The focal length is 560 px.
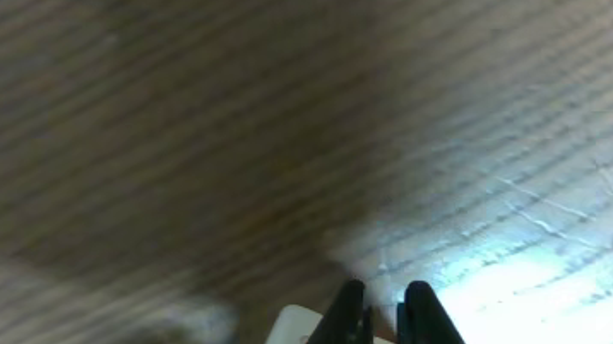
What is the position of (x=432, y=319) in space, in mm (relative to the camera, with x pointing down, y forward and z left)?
(20, 78, -18)

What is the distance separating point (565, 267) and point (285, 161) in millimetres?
65

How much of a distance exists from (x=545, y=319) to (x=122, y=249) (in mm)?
92

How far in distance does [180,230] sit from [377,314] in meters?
0.045

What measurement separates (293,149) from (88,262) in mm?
49

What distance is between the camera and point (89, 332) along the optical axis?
0.127 m

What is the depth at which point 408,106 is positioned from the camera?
111mm

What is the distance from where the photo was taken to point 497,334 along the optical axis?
12.1cm

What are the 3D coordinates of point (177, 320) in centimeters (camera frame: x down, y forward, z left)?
(3.1, 12.5, 2.7)

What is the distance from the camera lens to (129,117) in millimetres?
116

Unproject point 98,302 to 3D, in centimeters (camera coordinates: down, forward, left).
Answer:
(2.7, 12.6, 4.3)

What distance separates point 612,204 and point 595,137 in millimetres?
15

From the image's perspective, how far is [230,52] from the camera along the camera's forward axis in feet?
0.366

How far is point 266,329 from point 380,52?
64mm

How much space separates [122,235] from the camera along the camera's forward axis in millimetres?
122

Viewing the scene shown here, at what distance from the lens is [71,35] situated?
113mm

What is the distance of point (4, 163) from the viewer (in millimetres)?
120

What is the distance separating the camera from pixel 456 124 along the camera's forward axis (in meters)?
0.111
